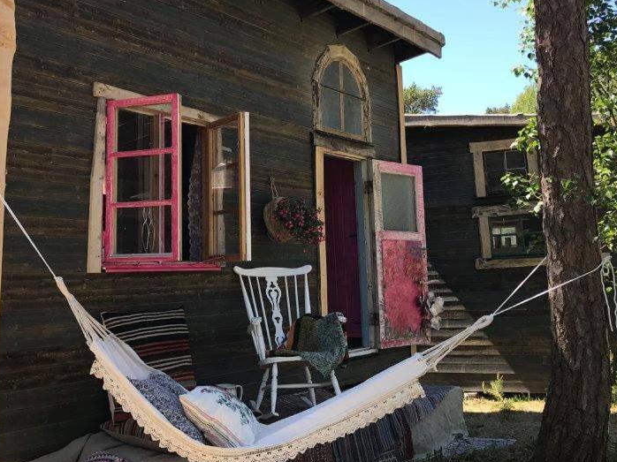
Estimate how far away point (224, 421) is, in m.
3.260
